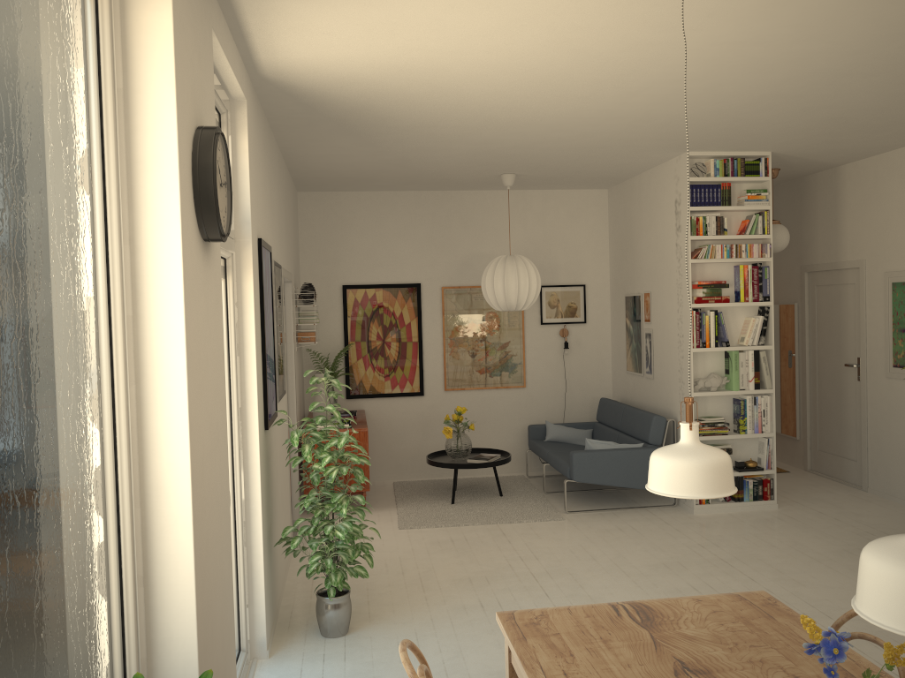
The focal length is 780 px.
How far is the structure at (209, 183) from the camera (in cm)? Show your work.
Opposite edges: (209, 126), (214, 241)
Physical size ≈ 37.4 cm
Size in pixels = √((214 − 209)² + (241 − 126)²) = 115 px
Depth = focal length × physical size ÷ size in pixels = 780 × 37.4 ÷ 115 = 253.7 cm
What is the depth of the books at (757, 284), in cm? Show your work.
Opposite edges: (757, 263), (757, 301)
Physical size ≈ 31.6 cm
Size in pixels = 301 − 263 = 38 px
Depth = focal length × physical size ÷ size in pixels = 780 × 31.6 ÷ 38 = 648.6 cm
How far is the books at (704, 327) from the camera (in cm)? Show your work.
Opposite edges: (704, 312), (704, 347)
Physical size ≈ 28.4 cm
Size in pixels = 347 − 312 = 35 px
Depth = focal length × physical size ÷ size in pixels = 780 × 28.4 ÷ 35 = 632.9 cm
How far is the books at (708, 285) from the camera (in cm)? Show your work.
Opposite edges: (691, 285), (729, 284)
Physical size ≈ 30.4 cm
Size in pixels = √((729 − 691)² + (285 − 284)²) = 38 px
Depth = focal length × physical size ÷ size in pixels = 780 × 30.4 ÷ 38 = 624.0 cm
